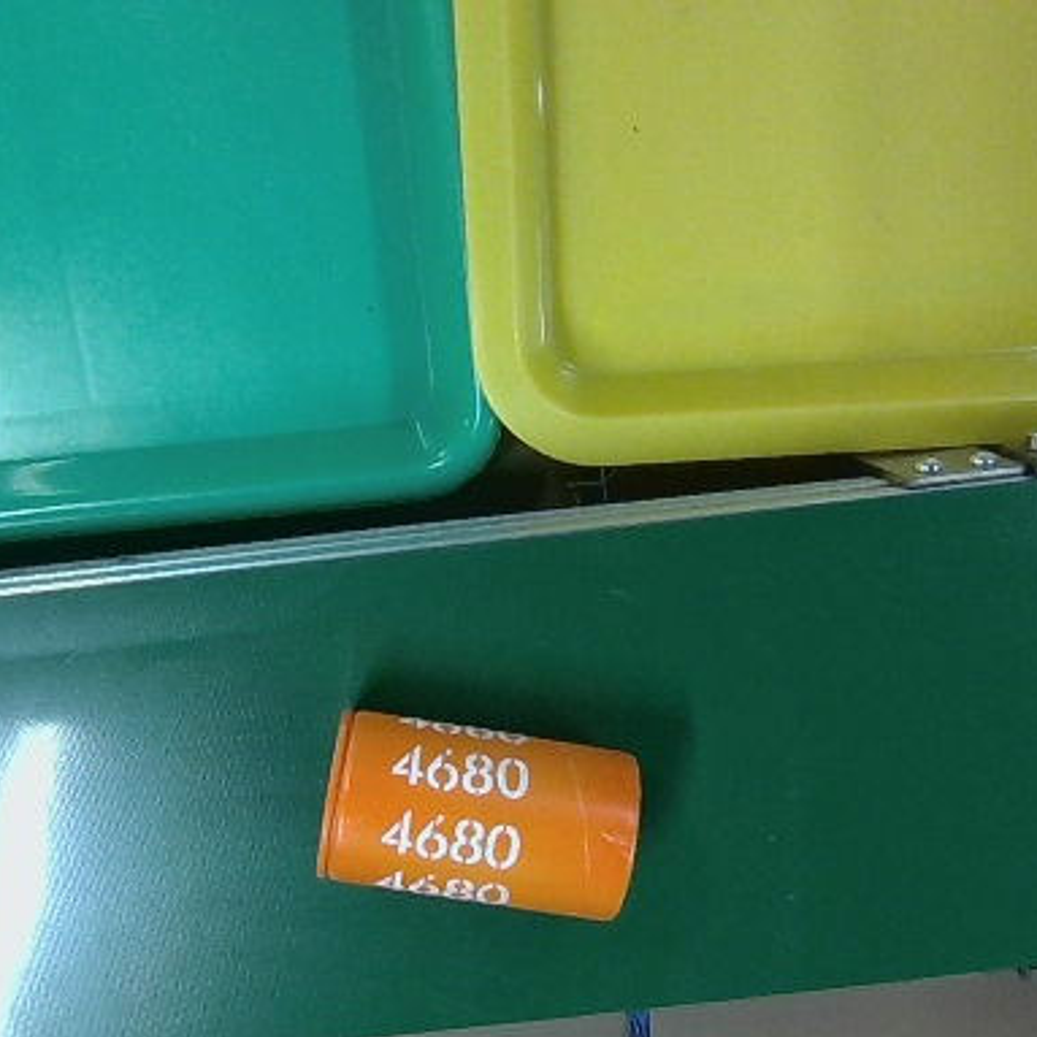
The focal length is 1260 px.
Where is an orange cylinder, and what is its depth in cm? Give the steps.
Pixel: (469, 813)
Endpoints: (327, 794), (636, 838)
Span in pixels = sqrt((636 - 327)^2 + (838 - 794)^2) = 312 px
Physical span: about 8.2 cm
Depth = focal length * physical span / span in pixels = 1260 * 8.2 / 312 = 33.1 cm
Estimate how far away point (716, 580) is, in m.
0.338
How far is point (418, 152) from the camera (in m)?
0.360
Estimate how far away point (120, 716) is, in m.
0.348
